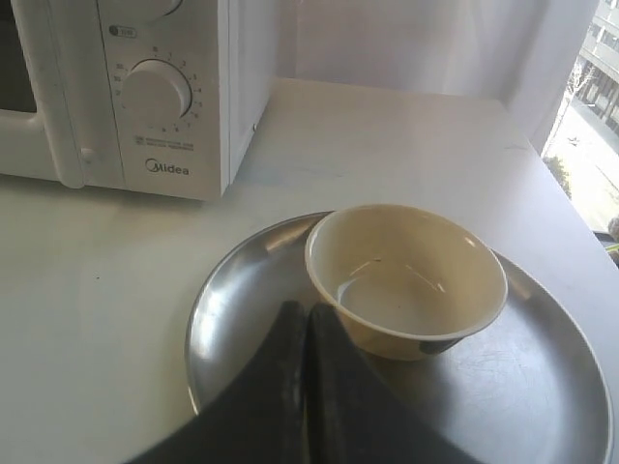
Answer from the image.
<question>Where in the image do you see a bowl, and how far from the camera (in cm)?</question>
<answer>x=405, y=275, 35.5 centimetres</answer>
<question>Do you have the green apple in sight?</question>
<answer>No</answer>
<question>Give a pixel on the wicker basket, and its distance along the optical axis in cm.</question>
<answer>I'd need a view that shows the wicker basket, and this one doesn't.</answer>
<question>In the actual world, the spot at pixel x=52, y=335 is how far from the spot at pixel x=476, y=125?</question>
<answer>54.8 centimetres</answer>
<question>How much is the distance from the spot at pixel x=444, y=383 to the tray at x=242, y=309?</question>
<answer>13.7 centimetres</answer>
